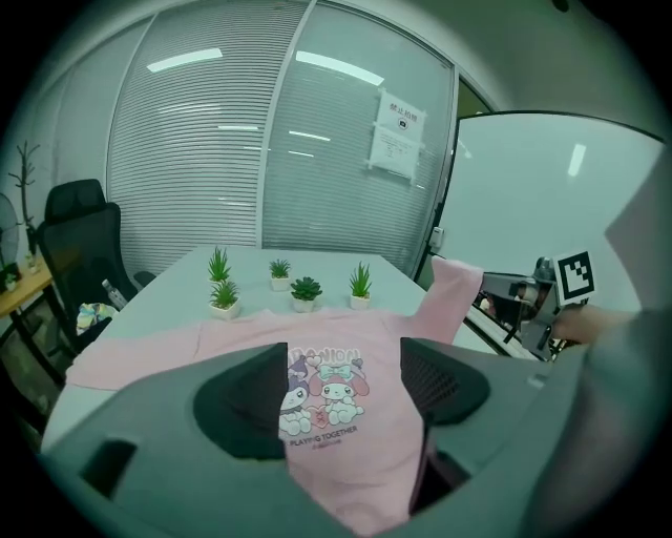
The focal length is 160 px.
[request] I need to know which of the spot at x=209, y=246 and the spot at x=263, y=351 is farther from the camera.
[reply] the spot at x=209, y=246
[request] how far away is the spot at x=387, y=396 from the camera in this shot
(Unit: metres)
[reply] about 0.216 meters
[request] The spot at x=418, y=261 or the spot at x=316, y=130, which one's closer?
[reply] the spot at x=316, y=130
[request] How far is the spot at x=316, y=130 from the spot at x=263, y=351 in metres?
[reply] about 0.911 meters
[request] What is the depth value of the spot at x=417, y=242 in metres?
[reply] about 1.107 meters
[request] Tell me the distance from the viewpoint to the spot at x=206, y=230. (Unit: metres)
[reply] about 0.669 meters
